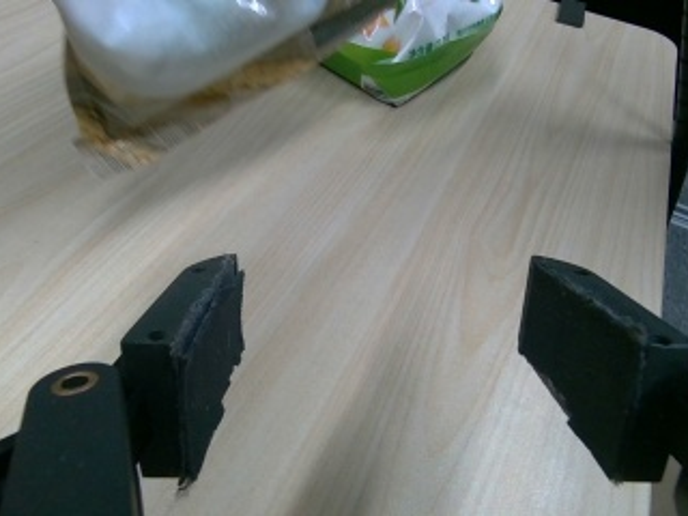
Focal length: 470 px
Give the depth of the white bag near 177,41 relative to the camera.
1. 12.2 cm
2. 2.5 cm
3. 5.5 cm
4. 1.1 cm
1
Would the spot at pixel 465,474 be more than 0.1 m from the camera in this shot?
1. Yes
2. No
1
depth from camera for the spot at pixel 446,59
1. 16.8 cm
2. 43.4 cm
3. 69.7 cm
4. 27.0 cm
4
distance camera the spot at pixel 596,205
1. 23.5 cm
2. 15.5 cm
1
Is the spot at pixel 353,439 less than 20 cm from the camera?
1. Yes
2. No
1
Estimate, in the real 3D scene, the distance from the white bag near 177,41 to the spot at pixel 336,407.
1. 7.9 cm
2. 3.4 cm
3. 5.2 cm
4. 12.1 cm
4
